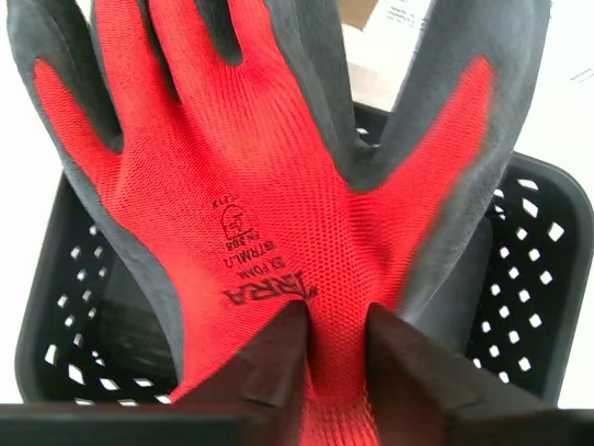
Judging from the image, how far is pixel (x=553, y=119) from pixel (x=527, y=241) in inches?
3.0
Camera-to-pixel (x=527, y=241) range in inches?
7.1
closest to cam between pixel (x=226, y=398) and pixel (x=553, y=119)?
pixel (x=226, y=398)
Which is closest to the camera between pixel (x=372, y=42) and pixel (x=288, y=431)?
pixel (x=288, y=431)
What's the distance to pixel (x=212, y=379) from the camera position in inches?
2.5
